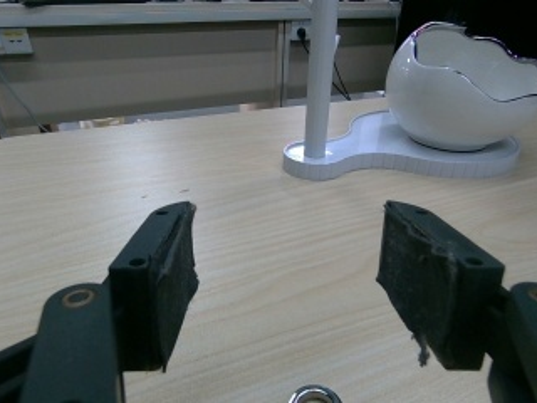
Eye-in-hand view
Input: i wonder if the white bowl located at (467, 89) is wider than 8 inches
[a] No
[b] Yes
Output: a
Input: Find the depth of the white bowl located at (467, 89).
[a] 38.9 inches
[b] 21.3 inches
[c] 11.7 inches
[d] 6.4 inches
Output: c
